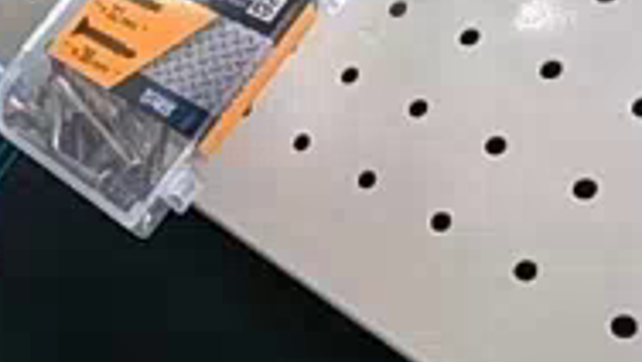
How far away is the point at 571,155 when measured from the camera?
23.6 centimetres

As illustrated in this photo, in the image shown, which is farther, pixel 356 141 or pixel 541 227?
pixel 356 141

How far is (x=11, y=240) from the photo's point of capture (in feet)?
1.067

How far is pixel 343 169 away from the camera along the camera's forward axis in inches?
10.17

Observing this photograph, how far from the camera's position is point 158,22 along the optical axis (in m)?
0.181

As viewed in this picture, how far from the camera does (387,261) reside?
24.1cm

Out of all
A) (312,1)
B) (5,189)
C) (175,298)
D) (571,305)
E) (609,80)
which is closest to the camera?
(312,1)

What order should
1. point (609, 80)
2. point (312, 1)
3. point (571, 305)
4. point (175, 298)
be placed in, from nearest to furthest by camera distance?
point (312, 1), point (571, 305), point (609, 80), point (175, 298)

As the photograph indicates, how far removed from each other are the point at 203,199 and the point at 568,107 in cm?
12.5

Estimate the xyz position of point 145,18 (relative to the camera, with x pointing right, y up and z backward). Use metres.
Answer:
(-0.044, 0.040, -0.183)

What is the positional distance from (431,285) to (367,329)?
2.4 centimetres

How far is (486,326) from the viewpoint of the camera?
0.224 m

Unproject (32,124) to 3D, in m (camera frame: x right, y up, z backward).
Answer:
(-0.073, 0.015, -0.180)

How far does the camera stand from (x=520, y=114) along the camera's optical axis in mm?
246

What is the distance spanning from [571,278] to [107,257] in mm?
178

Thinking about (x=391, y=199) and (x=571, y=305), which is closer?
(x=571, y=305)

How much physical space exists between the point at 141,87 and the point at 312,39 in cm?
11.9

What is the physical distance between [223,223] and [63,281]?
0.293ft

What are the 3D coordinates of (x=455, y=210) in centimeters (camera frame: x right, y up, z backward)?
(4.0, -0.9, -24.0)

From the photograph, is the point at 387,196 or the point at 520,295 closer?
the point at 520,295

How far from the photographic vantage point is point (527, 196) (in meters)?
0.235

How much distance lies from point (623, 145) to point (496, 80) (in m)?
0.043

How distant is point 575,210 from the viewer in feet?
0.752
